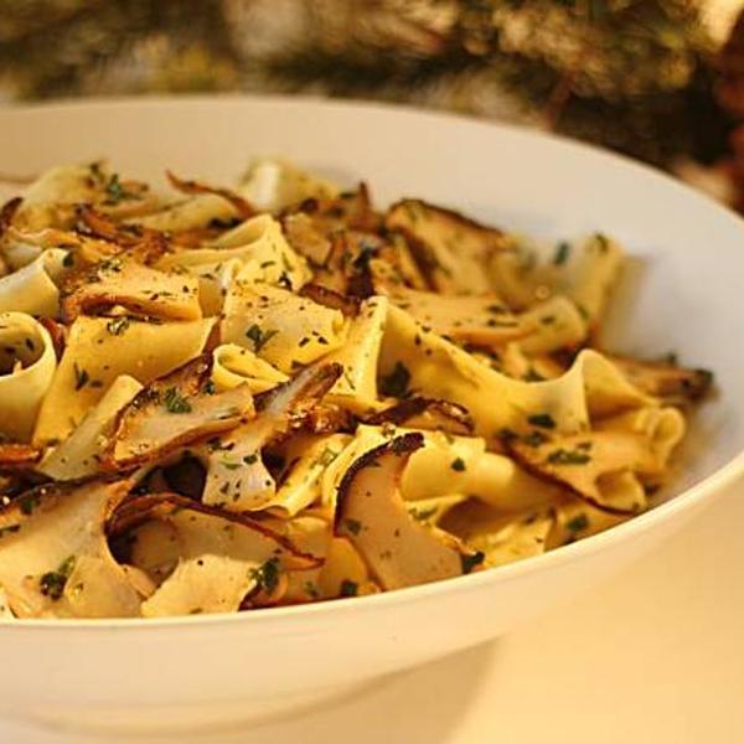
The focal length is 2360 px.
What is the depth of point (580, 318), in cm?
74.1
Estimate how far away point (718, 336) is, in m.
0.720
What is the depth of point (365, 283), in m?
0.684
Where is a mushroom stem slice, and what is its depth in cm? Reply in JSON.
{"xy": [393, 522], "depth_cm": 58.9}
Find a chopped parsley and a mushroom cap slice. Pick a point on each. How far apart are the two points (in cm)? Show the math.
Chopped parsley: at (56, 579), depth ≈ 57.5 cm
Mushroom cap slice: at (212, 556), depth ≈ 58.0 cm
Gap in the image plane ≈ 3.8 cm
Depth gap = 58.0 - 57.5 = 0.5 cm
Distance = √(gap in the image plane² + depth gap²) = √(3.8² + 0.5²) = 3.8 cm
